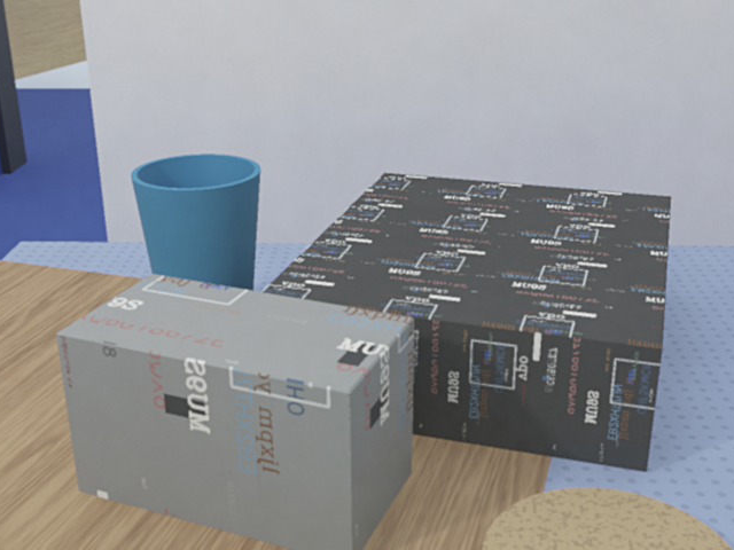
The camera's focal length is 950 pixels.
**Question:** Compute the norm of the vector from the cup @ (200, 217) to the box @ (510, 307). Round it.
**Answer:** 0.16 m

**Question:** How much distance lies between the spot at (186, 290) and the spot at (547, 210), point to point? Round it.
**Answer:** 0.23 m

**Question:** Please report the distance between the lens and the spot at (352, 517). Round it.
**Answer:** 0.35 m

**Question:** Give me the direct distance from the spot at (406, 466) to the spot at (692, 22). Round it.
**Answer:** 0.59 m

**Question:** How far is it from the spot at (79, 339) over to the spot at (437, 281)? Round it.
**Answer:** 0.17 m

**Question:** Is it more than 0.35 m from the camera to the cup @ (200, 217)? Answer yes or no.
**Answer:** yes

**Question:** Judging by depth only, is the spot at (79, 339) nearer to the viewer than the box @ (510, 307)? Answer yes or no.
**Answer:** yes

**Question:** Is the spot at (437, 281) less than 1 m away from where the picture was taken? Answer yes or no.
**Answer:** yes

